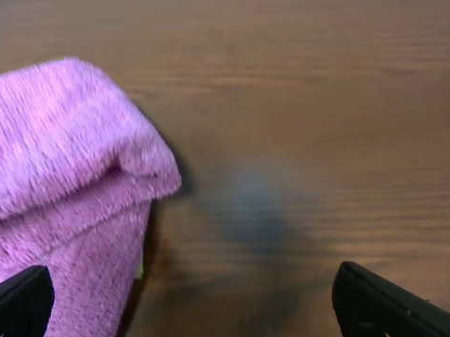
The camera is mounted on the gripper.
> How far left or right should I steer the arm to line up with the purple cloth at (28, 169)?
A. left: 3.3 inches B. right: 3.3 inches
A. left: 3.3 inches
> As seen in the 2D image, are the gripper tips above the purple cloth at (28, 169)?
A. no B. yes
A. no
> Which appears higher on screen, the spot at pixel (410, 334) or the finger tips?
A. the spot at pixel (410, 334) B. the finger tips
B. the finger tips
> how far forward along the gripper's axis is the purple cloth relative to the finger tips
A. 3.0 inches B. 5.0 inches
A. 3.0 inches
